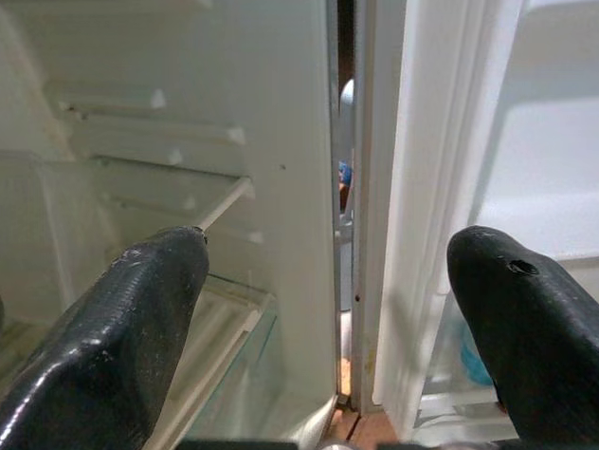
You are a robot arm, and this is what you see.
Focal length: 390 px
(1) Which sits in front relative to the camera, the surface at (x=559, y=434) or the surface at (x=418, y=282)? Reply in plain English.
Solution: Of the surface at (x=559, y=434) and the surface at (x=418, y=282), the one in front from the camera's view is the surface at (x=559, y=434).
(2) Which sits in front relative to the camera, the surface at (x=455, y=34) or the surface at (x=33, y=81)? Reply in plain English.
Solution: Of the surface at (x=455, y=34) and the surface at (x=33, y=81), the one in front from the camera's view is the surface at (x=455, y=34).
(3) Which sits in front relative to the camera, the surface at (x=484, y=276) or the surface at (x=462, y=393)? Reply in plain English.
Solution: Of the surface at (x=484, y=276) and the surface at (x=462, y=393), the one in front from the camera's view is the surface at (x=484, y=276).
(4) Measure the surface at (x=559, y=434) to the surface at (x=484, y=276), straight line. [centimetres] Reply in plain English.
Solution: The surface at (x=484, y=276) lies at a distance from the surface at (x=559, y=434) of about 3.1 cm.
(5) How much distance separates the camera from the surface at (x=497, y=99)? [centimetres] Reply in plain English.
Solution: The image puts the surface at (x=497, y=99) at a depth of 21.3 cm.
